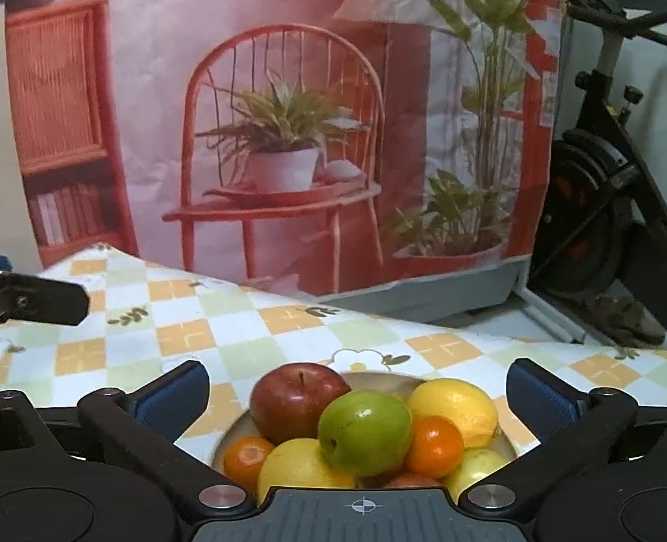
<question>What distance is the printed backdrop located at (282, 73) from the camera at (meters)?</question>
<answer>0.817 m</answer>
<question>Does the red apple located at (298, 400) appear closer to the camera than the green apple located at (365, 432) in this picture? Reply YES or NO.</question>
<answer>NO</answer>
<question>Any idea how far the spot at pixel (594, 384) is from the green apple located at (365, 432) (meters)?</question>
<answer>0.254 m</answer>
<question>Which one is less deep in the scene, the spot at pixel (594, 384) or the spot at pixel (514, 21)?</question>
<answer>the spot at pixel (594, 384)</answer>
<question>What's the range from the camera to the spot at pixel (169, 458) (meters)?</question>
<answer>0.068 m</answer>
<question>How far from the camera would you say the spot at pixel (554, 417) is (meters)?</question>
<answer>0.095 m</answer>
